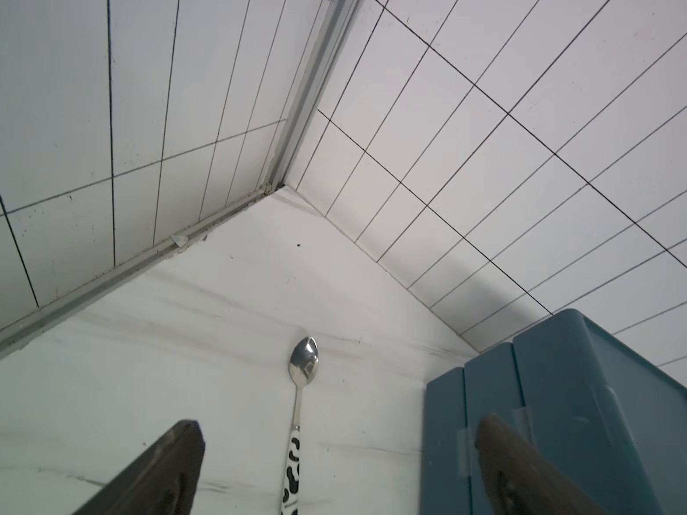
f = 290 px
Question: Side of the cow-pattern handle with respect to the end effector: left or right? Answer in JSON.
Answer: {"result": "left"}

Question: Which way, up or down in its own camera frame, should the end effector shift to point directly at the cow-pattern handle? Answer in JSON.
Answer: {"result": "down"}

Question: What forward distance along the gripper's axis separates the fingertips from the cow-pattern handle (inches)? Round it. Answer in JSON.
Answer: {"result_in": 4}

